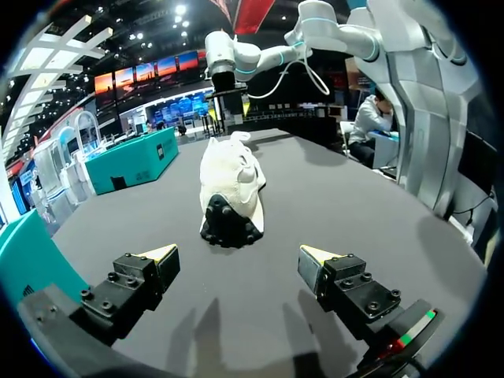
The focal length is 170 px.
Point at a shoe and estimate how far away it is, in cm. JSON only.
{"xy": [231, 176], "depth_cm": 18.9}
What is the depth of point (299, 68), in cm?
239.5
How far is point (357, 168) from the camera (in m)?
0.379
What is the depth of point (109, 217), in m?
0.306
